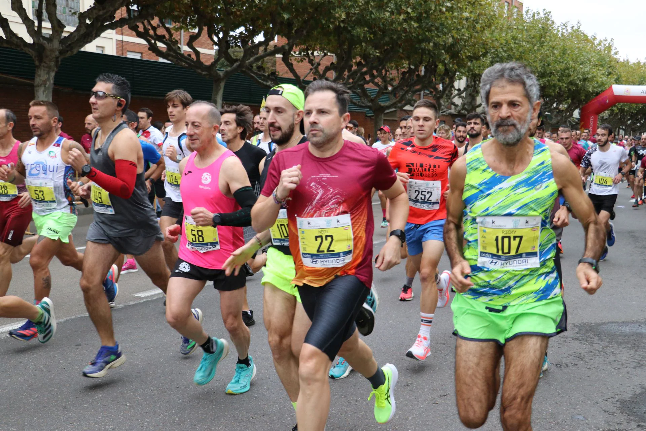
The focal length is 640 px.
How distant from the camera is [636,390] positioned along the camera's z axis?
4.47 metres

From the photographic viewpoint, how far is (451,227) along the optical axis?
326cm

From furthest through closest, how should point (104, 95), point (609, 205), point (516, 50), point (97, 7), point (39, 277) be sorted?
1. point (516, 50)
2. point (97, 7)
3. point (609, 205)
4. point (39, 277)
5. point (104, 95)

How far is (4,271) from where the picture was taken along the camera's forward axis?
5.54 meters

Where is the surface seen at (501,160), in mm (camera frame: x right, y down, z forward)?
(855, -262, 3064)

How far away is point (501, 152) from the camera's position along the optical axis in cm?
309

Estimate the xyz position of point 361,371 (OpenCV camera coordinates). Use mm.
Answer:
(220, 894, 3670)

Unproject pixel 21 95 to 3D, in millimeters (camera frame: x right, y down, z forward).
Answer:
(-8807, -3512, 18641)

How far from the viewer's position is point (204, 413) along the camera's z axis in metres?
4.00

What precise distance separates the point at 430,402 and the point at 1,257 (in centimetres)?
388

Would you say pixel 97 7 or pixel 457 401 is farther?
pixel 97 7

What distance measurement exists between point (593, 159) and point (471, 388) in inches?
365

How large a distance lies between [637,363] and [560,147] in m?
2.37

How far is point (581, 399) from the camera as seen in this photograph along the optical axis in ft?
14.1

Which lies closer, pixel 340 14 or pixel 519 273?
pixel 519 273

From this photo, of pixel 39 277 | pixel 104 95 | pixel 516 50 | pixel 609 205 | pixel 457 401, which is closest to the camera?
pixel 457 401

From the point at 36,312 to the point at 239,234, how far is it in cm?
180

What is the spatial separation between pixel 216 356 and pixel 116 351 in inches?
29.2

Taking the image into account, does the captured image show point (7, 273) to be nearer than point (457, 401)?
No

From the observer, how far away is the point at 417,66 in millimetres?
25766

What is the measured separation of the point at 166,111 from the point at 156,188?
13.5m

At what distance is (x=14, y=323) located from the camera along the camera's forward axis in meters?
5.80

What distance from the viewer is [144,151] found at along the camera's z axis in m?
7.32
